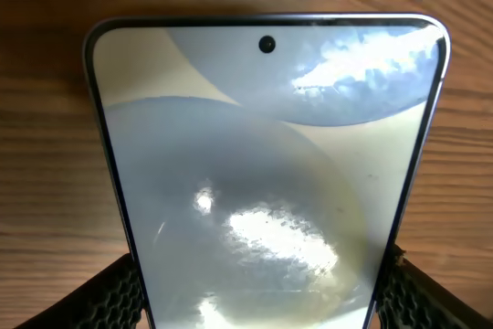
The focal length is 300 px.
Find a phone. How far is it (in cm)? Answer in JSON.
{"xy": [267, 109], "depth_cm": 6.6}
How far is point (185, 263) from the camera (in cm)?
8.6
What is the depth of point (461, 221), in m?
0.22
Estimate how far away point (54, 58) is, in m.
0.10
